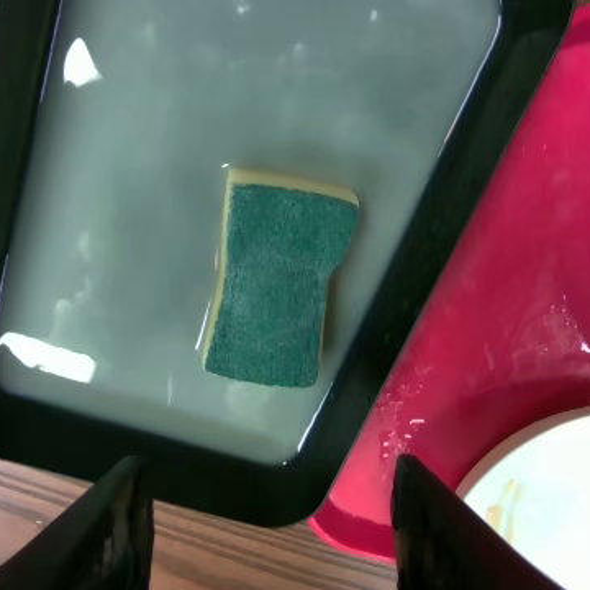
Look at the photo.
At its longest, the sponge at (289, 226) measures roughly 9 cm.
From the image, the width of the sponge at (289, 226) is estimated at 5 cm.
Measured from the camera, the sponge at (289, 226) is 22 cm away.
